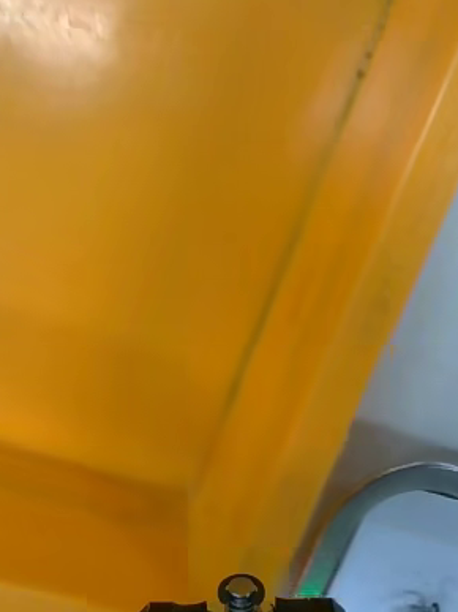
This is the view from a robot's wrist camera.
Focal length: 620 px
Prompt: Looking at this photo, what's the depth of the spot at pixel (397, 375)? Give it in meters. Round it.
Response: About 0.24 m from the camera.

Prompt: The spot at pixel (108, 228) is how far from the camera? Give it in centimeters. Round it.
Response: That's 22 cm.

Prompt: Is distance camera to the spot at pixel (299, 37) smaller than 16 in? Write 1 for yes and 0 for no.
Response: 1

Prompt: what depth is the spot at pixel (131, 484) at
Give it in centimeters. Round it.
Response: Around 25 cm.

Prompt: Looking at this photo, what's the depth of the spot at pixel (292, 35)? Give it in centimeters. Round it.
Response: 21 cm or so.

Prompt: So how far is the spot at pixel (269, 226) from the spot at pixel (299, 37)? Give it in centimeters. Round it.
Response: approx 6 cm

